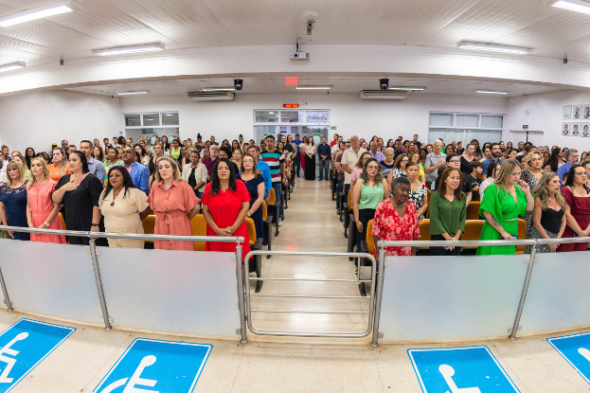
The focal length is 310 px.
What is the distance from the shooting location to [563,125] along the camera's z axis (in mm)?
10842

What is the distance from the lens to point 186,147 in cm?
739

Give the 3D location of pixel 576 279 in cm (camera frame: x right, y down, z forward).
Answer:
(261, 76, 282)

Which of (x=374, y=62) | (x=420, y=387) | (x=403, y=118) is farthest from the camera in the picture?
(x=403, y=118)

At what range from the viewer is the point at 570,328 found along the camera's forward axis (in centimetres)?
302

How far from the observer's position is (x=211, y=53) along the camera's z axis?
6.14 meters

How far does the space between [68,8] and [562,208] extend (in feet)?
21.3

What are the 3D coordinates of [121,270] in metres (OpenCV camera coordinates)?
(-1.59, 0.67, 2.88)

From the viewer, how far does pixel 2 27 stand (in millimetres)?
4794

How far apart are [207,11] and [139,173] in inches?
106

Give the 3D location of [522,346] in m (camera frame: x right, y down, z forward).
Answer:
(2.10, 1.37, 2.85)

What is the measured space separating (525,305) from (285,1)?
172 inches

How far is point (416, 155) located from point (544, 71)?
5.32 m

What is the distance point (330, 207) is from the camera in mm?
7454

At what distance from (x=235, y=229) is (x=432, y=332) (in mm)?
2155

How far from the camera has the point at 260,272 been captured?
12.7 ft

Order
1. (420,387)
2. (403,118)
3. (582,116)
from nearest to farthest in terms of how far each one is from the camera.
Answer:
1. (420,387)
2. (582,116)
3. (403,118)

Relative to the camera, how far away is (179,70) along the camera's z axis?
6.40m

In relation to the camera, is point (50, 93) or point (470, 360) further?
point (50, 93)

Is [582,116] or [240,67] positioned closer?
[240,67]

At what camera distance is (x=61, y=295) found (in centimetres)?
318

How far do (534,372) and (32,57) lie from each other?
991 centimetres

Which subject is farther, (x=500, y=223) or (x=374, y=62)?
(x=374, y=62)
